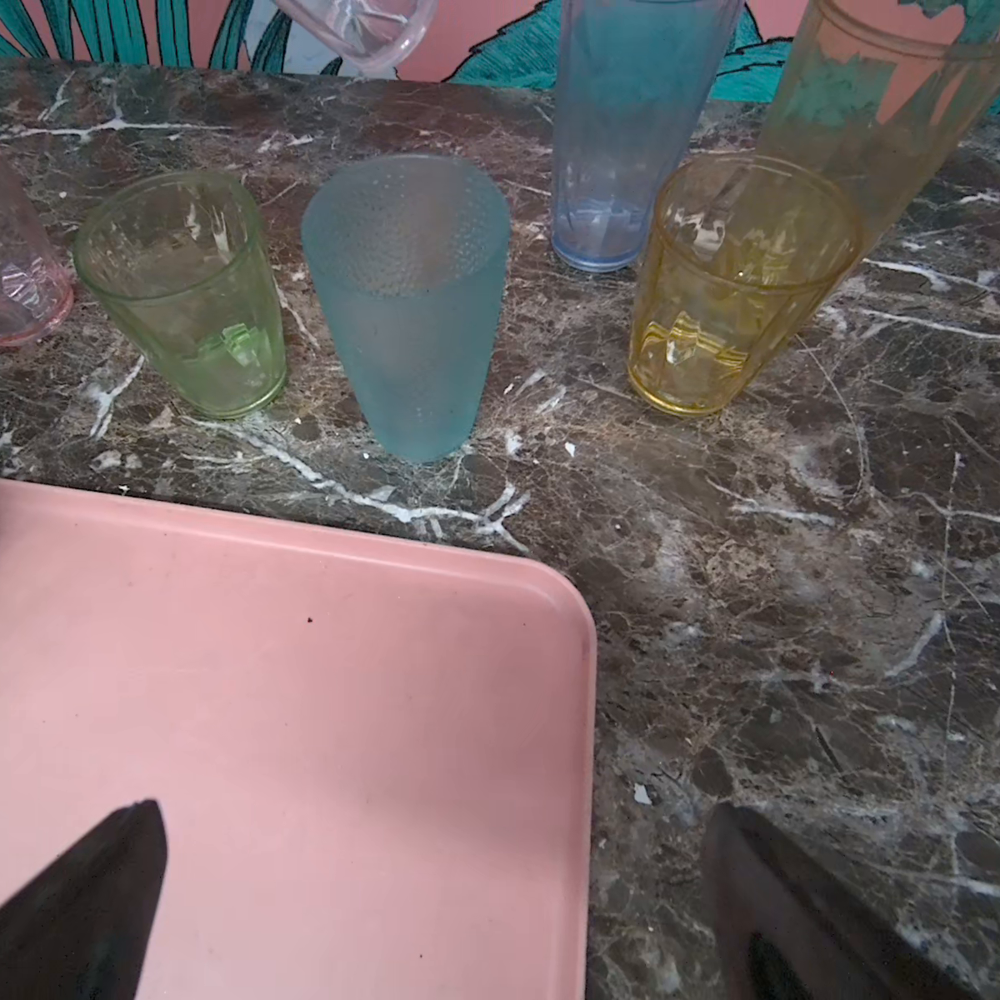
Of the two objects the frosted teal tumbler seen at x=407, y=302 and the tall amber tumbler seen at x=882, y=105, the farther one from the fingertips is the tall amber tumbler.
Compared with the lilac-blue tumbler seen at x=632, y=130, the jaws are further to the left in the image.
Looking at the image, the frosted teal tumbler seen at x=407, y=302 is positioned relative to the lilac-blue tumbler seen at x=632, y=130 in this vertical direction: down.
